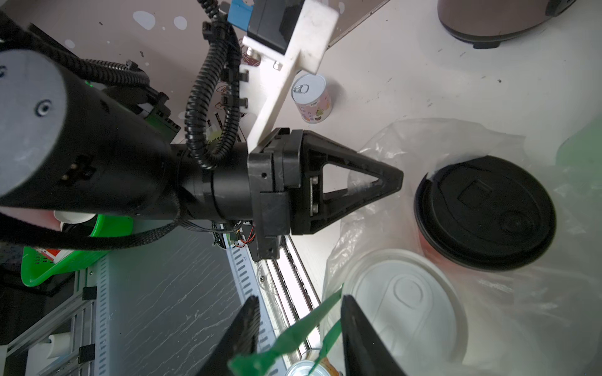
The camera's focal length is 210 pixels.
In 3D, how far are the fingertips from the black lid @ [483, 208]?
roughly 0.153 meters
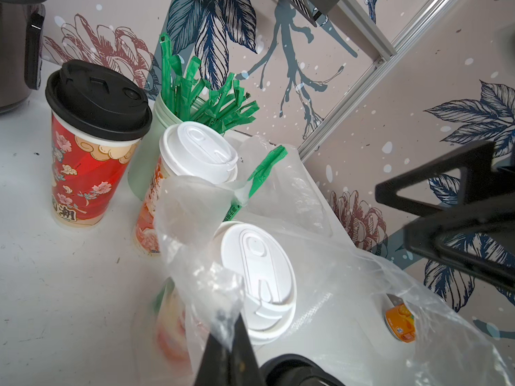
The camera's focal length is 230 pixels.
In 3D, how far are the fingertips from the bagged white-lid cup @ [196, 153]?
roughly 0.155 meters
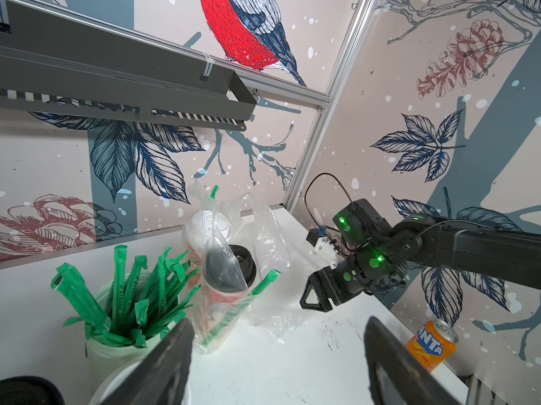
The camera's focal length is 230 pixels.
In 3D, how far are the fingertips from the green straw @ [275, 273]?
roughly 0.248 meters
